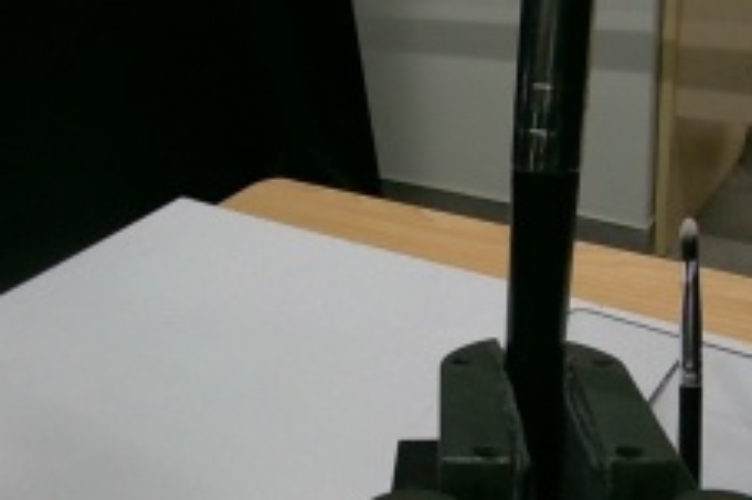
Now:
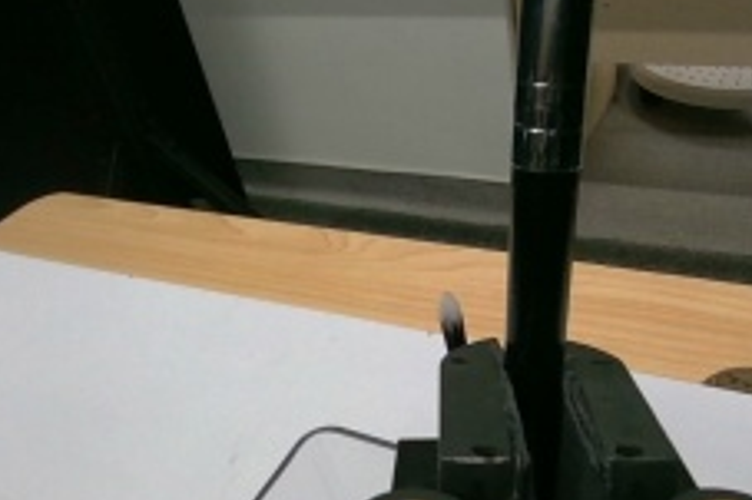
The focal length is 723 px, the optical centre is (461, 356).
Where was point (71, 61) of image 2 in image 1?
[259, 78]
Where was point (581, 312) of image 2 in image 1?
[715, 308]
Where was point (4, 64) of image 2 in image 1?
[208, 76]
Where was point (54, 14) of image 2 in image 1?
[252, 38]
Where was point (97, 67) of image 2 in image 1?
[279, 86]
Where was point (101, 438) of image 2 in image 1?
[337, 351]
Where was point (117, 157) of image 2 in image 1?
[282, 165]
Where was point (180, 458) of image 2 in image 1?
[400, 370]
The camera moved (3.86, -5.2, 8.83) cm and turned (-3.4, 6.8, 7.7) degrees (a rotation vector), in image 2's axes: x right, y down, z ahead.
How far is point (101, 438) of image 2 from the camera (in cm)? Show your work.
In image 1: (337, 351)
Lens distortion: small
Without the rotation = (337, 351) rotated by (3.4, -6.8, -7.7) degrees = (244, 330)
Shift in x = 244 - 101 = 143 px
Pixels from centre = 244 - 461 = -217 px
Depth = (focal length * move right - pixels from centre * move ahead) / shift = (723 * 3.86 - (-217) * 8.83) / 143 = (2790.78 - (-1916.11)) / 143 = 4706.89 / 143 = 32.9 cm
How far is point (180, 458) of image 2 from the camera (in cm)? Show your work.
In image 1: (400, 370)
Lens distortion: small
Without the rotation = (400, 370) rotated by (3.4, -6.8, -7.7) degrees = (312, 341)
Shift in x = 312 - 180 = 132 px
Pixels from centre = 312 - 461 = -149 px
Depth = (focal length * move right - pixels from centre * move ahead) / shift = (723 * 3.86 - (-149) * 8.83) / 132 = (2790.78 - (-1315.67)) / 132 = 4106.45 / 132 = 31.1 cm
